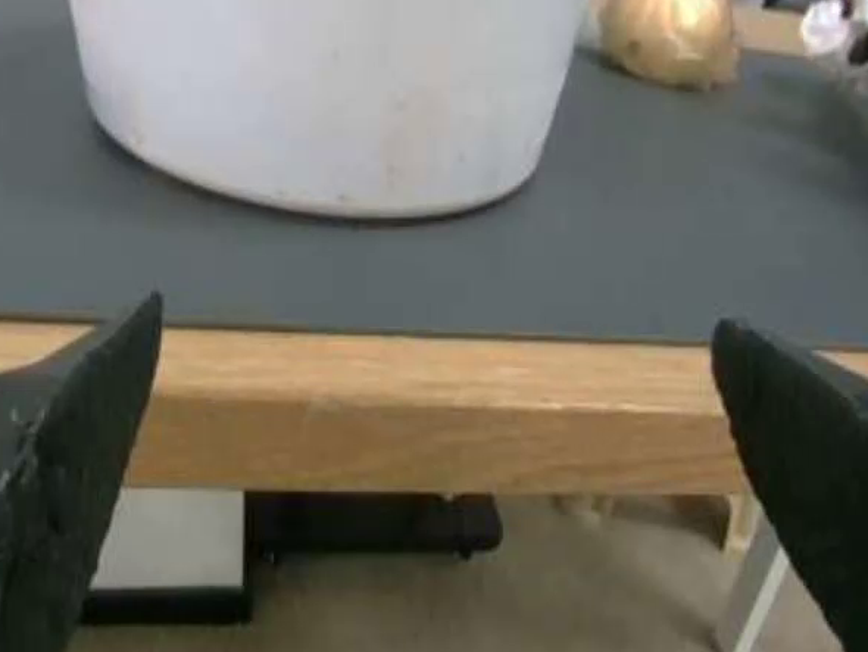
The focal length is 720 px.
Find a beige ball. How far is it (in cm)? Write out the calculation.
Location: (667, 19)
Endpoints: (599, 16), (731, 16)
Apparent span = 731 - 599 = 132 px
Real span ≈ 7.9 cm
Depth = focal length * real span / apparent span = 720 * 7.9 / 132 = 43.1 cm
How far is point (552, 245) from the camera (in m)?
0.243
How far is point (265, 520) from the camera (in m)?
1.223
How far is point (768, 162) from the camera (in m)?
0.344
